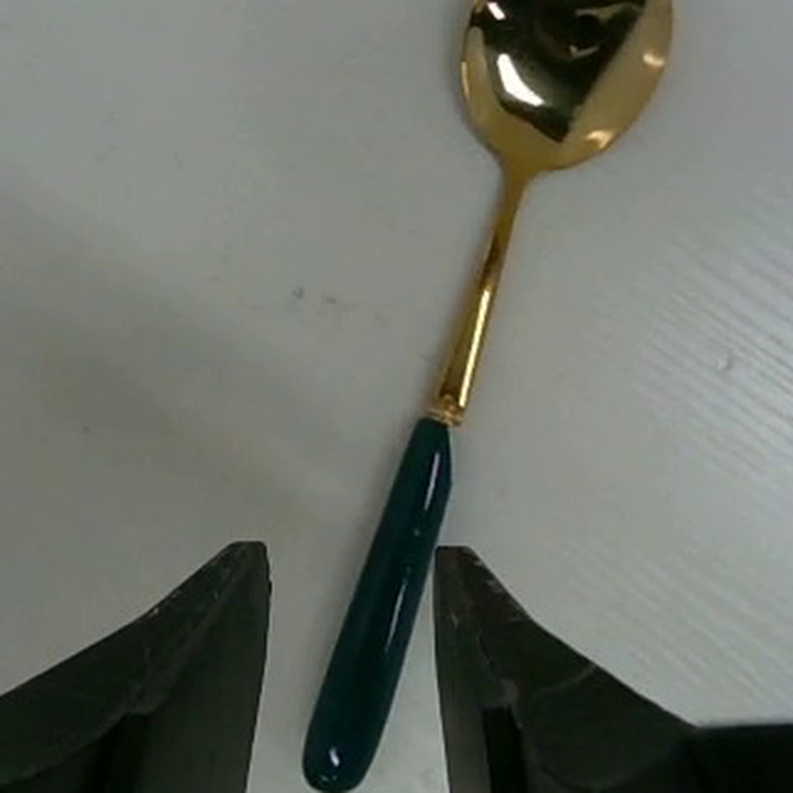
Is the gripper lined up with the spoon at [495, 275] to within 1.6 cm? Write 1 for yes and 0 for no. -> 0
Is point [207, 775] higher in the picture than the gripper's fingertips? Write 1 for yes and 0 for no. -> 0.
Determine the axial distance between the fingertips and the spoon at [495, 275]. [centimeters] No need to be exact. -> 8 cm ahead.
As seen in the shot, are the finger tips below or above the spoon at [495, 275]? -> In the shot, the finger tips are below the spoon at [495, 275].
